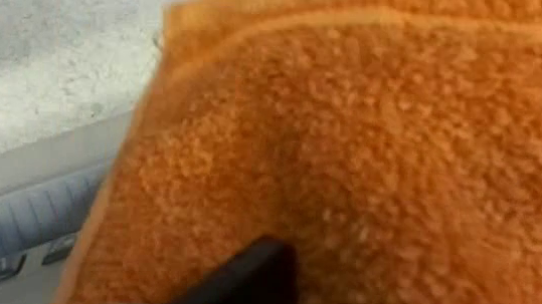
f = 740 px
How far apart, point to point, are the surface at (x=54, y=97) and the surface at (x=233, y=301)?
Close to 62.3 centimeters.
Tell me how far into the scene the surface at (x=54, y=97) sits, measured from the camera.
Estimated at 70.8 centimeters.
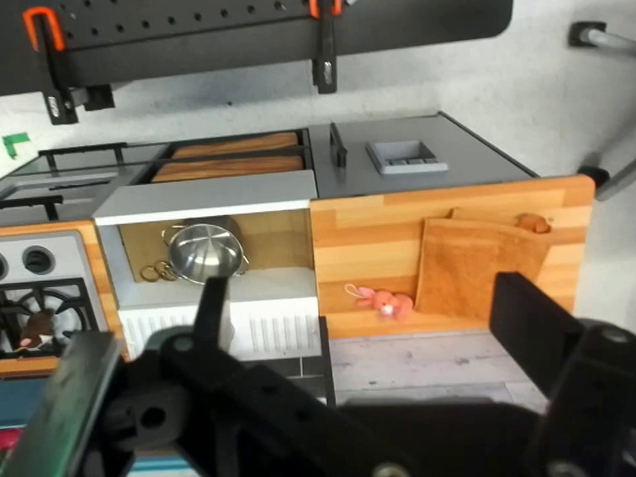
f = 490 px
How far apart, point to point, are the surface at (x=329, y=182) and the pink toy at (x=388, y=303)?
Close to 21.2 centimeters.
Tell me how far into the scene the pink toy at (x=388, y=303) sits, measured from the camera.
Estimated at 75.7 centimeters.
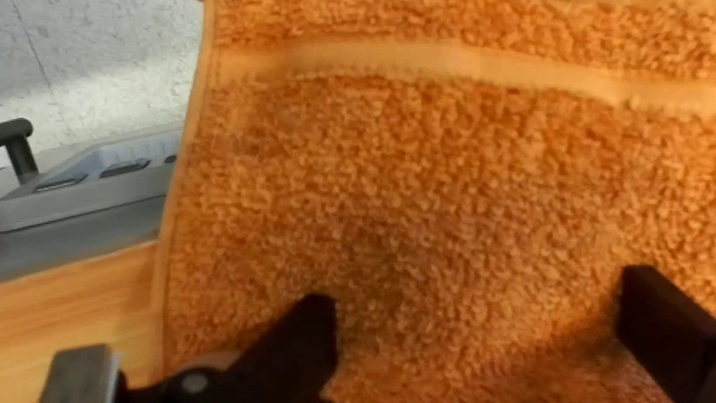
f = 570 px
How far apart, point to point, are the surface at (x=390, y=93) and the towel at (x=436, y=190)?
Close to 2.4 centimeters.
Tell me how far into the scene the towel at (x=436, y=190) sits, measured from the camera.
Estimated at 13.0 centimeters.
